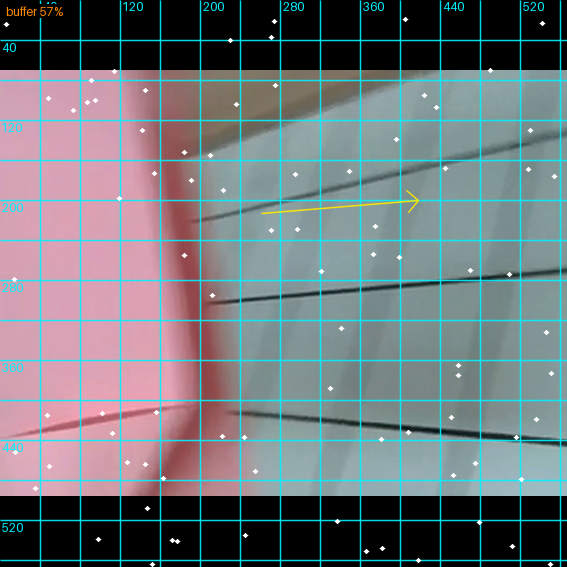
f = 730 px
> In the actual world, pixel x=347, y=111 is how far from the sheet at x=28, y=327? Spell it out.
fifty-one centimetres
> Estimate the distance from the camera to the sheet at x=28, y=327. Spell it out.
nineteen centimetres
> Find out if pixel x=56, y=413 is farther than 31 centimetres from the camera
nope
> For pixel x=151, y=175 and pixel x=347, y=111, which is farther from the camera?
pixel x=347, y=111
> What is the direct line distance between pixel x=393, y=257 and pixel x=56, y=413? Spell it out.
thirty-six centimetres
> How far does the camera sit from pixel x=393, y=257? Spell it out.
fifty-two centimetres
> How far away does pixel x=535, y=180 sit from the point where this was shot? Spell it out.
forty-five centimetres
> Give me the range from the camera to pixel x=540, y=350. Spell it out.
thirty-nine centimetres
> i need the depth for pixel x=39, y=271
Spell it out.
nineteen centimetres
